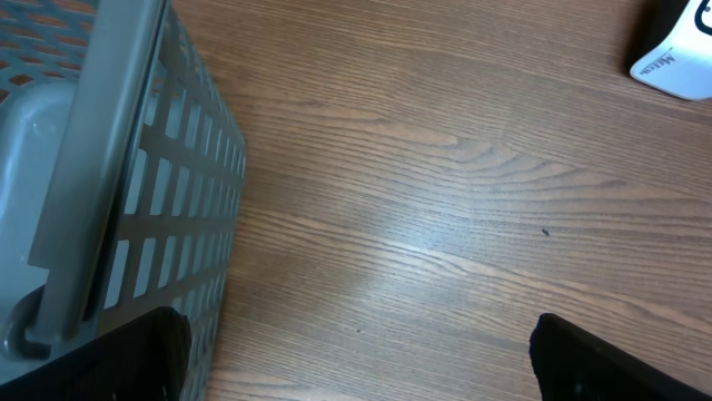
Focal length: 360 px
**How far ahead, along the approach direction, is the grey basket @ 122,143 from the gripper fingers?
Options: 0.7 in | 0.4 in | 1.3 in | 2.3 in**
1.3 in

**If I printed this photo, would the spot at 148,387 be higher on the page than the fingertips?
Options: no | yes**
no

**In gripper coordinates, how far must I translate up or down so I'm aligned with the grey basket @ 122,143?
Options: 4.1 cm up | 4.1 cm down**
4.1 cm up

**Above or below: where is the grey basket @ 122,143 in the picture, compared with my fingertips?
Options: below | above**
above

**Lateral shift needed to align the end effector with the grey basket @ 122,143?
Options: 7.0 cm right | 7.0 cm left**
7.0 cm left

